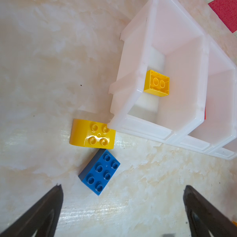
(1) how far till the fingertips are even with the curved yellow brick at (92, 137)
1) 2 cm
2) 4 cm
3) 5 cm
4) 8 cm
Solution: 4
(2) Which way to the blue brick at (99, 172) from the tool tip, left or right?
1) left
2) right
Solution: 1
(3) What is the fingertip distance to the containers at (143, 128)?
1) 11 cm
2) 18 cm
3) 4 cm
4) 6 cm
Solution: 1
(4) left or right for the curved yellow brick at (92, 137)
1) right
2) left
Solution: 2
(5) Tool tip moves 9 cm along its heading. Still short of the blue brick at (99, 172) afterwards?
1) No
2) Yes
Solution: 1
